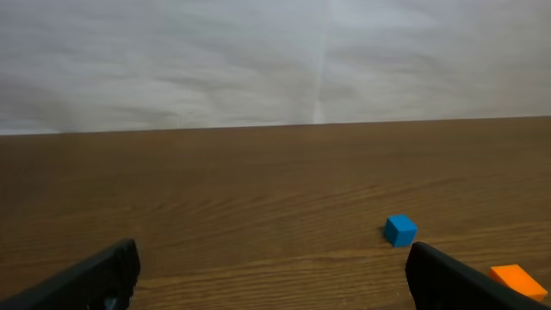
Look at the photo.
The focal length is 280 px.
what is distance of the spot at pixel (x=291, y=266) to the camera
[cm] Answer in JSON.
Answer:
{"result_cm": 31.3}
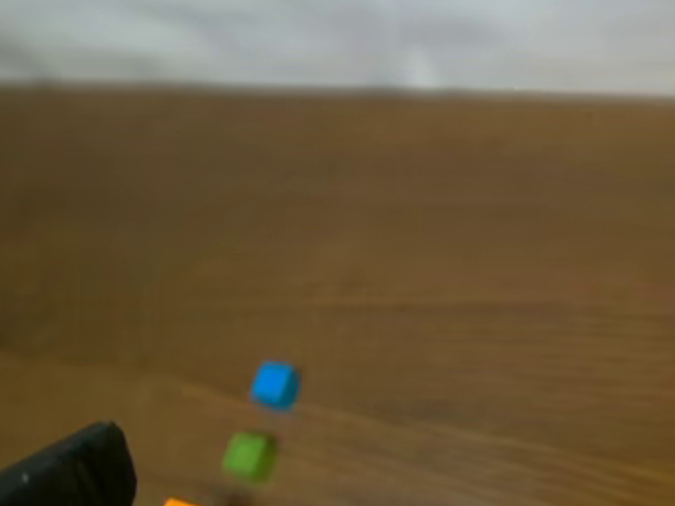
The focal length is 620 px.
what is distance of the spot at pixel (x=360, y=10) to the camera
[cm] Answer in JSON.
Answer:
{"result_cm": 64.5}
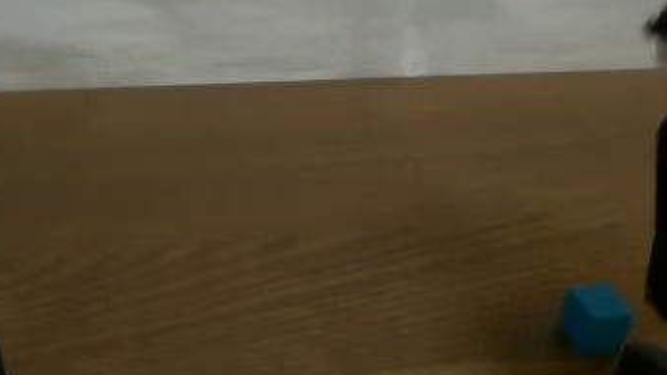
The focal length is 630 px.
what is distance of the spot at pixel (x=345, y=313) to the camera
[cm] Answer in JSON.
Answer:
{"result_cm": 37.2}
